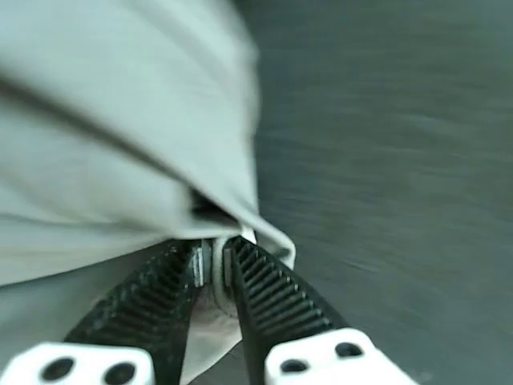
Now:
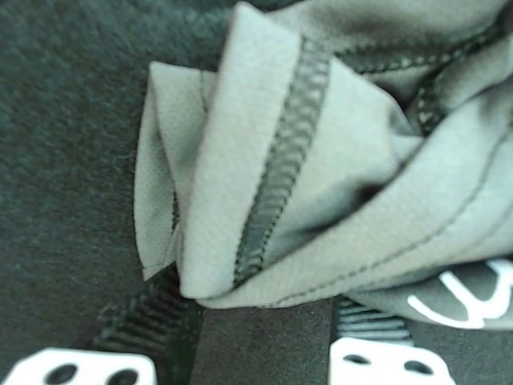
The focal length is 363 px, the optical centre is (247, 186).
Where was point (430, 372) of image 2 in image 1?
on the gripper
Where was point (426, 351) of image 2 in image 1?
on the gripper
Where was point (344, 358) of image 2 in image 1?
on the gripper
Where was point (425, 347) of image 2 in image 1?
on the gripper
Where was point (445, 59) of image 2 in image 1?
out of view
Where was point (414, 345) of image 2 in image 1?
on the gripper
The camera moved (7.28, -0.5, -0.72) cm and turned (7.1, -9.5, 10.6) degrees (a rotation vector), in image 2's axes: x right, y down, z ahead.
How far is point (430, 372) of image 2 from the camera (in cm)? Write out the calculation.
In image 1: it moves with the camera, so can't triangulate
Depth ≈ 7.3 cm
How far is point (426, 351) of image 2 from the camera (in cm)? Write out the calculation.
In image 1: it moves with the camera, so can't triangulate
Depth ≈ 7.7 cm
